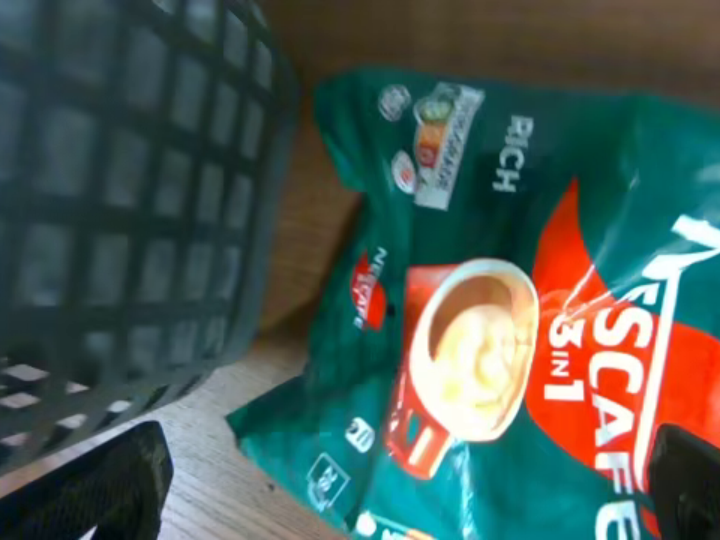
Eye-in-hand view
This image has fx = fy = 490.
Q: How far does the hand need to go straight ahead to be even with the green bag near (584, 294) in m?
A: 0.079 m.
Q: Looking at this frame, should the TCP go left to align with the green bag? True or false?
A: False.
